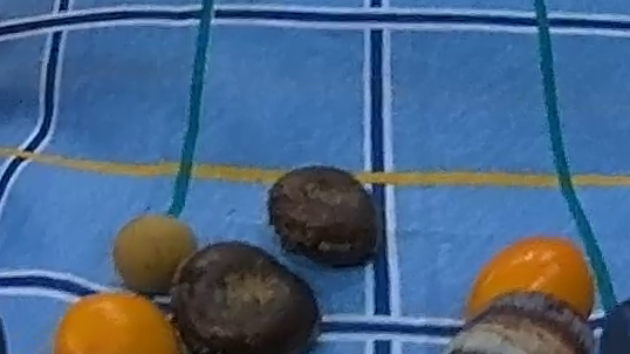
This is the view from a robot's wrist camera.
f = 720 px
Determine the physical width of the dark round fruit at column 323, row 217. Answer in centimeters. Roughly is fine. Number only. 4
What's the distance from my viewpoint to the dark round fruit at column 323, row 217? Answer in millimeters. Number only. 239
